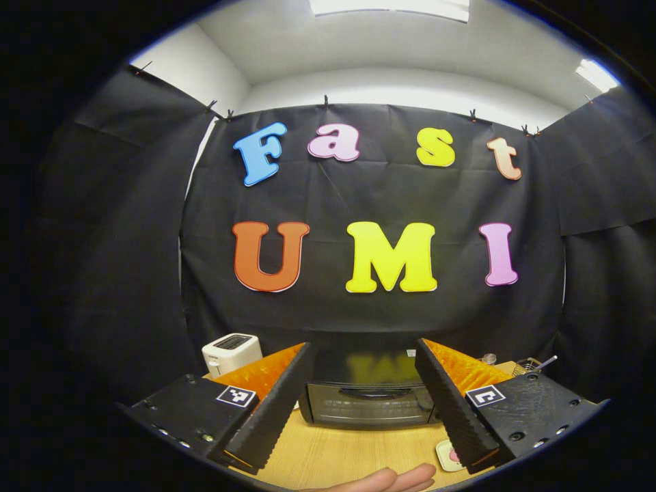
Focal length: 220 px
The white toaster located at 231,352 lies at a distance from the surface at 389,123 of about 1215 millimetres.
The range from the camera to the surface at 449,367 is 88 millimetres.
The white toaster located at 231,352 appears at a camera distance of 547 millimetres.
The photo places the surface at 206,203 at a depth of 887 millimetres.
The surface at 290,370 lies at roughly 104 millimetres from the camera.
